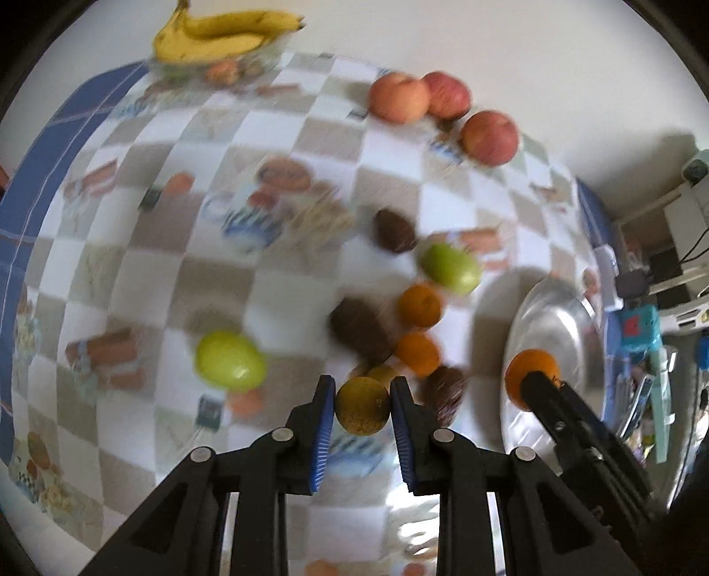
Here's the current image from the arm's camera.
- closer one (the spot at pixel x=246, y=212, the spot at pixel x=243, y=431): the spot at pixel x=243, y=431
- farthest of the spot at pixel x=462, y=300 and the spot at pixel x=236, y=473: the spot at pixel x=462, y=300
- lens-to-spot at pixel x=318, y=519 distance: 17.6 cm
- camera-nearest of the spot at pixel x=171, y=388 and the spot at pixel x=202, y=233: the spot at pixel x=171, y=388
